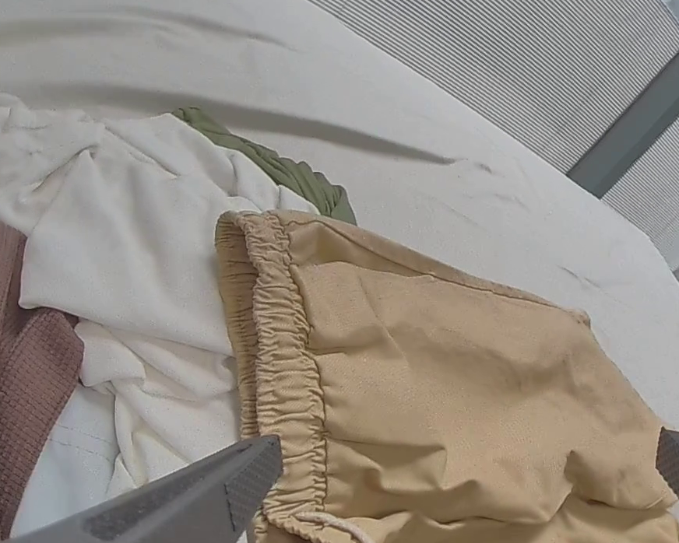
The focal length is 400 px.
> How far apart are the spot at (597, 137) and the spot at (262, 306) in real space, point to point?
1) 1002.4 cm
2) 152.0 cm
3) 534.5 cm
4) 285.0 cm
2
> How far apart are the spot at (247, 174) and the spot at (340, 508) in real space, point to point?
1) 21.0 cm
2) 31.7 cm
1
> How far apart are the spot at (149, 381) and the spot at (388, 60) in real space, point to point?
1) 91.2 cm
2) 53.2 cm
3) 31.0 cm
1
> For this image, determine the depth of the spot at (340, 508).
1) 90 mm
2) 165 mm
2
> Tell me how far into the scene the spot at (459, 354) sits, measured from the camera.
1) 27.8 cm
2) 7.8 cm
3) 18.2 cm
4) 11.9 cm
1
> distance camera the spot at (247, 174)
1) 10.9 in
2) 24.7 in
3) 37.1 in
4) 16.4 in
1
